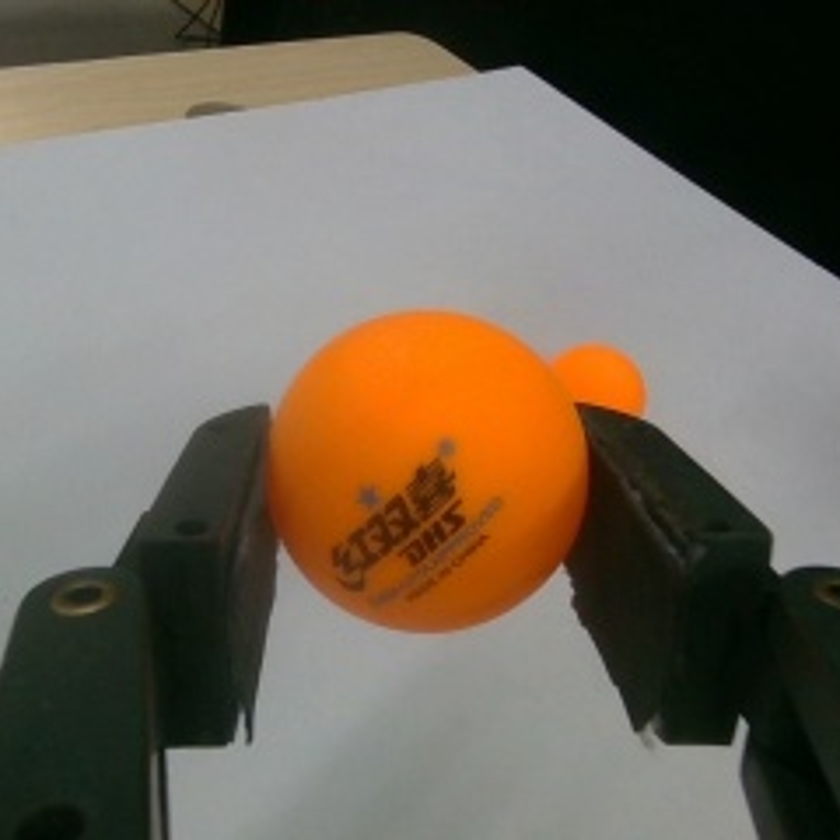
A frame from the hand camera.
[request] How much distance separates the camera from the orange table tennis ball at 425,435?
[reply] ~69 millimetres
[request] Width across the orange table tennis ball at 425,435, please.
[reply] ~33 millimetres
